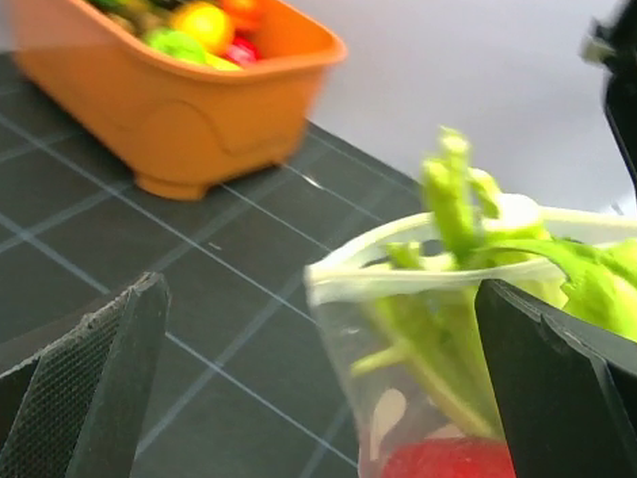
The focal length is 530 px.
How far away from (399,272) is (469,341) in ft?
0.089

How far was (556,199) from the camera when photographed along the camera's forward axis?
0.731m

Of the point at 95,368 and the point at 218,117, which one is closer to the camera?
the point at 95,368

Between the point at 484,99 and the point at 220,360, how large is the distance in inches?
19.67

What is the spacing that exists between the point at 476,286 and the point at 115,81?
1.565 ft

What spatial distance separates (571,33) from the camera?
24.76 inches

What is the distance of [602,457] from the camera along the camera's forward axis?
82mm

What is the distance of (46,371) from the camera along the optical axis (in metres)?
0.088

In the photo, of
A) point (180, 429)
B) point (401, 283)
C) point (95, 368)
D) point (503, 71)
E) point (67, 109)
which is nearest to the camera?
point (95, 368)

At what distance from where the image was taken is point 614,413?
0.078 m

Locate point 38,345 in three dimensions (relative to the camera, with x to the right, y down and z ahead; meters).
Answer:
(-0.051, 0.020, 0.099)

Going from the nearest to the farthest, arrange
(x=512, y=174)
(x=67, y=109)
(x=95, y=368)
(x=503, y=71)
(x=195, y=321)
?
(x=95, y=368)
(x=195, y=321)
(x=67, y=109)
(x=503, y=71)
(x=512, y=174)

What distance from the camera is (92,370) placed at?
0.104m

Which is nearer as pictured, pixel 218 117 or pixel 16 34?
pixel 218 117

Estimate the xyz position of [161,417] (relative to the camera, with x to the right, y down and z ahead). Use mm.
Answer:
(-115, 131, 397)

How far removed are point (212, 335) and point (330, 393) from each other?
0.113 m

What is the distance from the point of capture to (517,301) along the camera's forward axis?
0.392 feet

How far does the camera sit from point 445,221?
137 mm

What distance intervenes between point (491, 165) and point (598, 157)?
139 millimetres

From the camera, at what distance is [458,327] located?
14.3cm

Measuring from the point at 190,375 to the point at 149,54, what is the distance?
274mm

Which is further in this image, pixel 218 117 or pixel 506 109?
pixel 506 109

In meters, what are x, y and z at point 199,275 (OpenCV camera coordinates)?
(-0.113, 0.035, 0.512)
